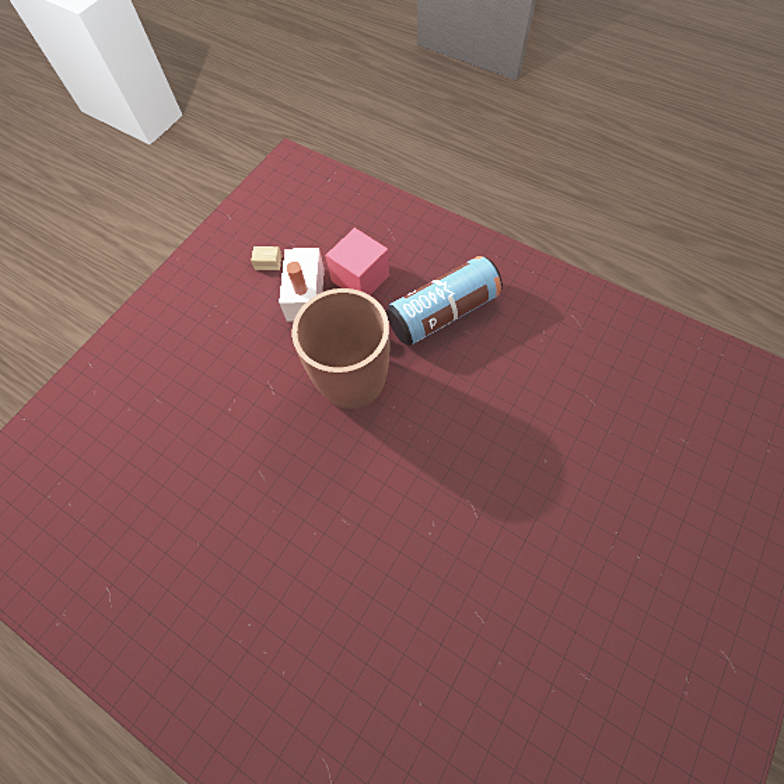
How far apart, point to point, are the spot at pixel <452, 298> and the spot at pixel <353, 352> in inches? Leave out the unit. 5.1
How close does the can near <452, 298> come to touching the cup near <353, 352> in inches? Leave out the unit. 1.1
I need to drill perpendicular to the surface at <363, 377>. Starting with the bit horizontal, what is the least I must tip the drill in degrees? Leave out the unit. 1
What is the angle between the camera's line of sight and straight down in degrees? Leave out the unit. 24
